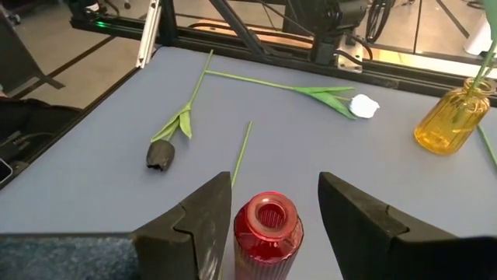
Q: I wonder which is closer to the gripper fingertips, the flower @ (363, 106) or the red vase @ (268, 238).
A: the red vase
